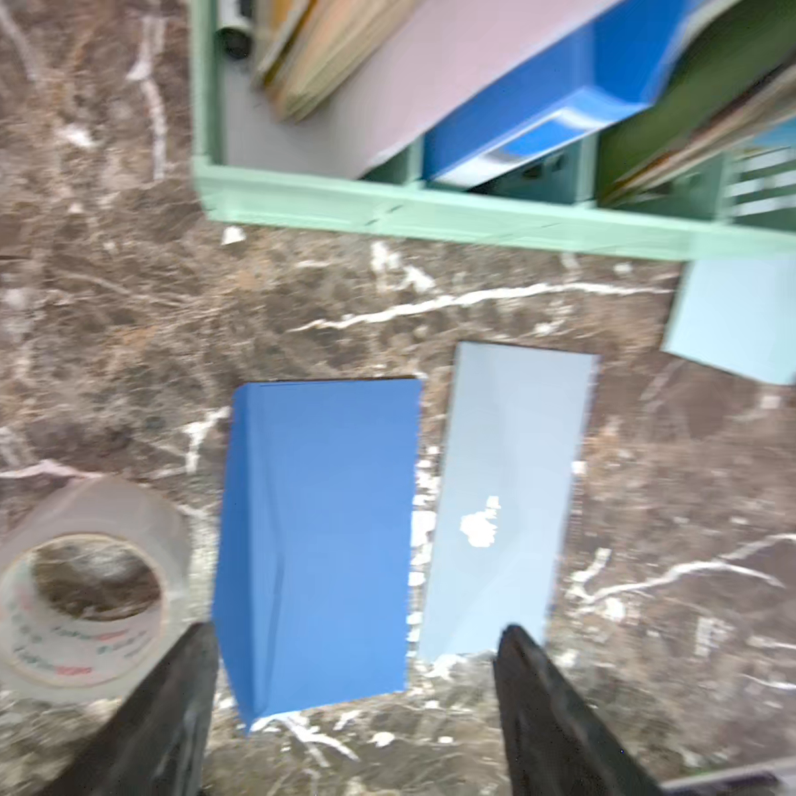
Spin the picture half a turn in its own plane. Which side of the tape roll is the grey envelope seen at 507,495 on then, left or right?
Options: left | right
left
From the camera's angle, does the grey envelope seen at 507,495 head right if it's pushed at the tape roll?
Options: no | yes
no
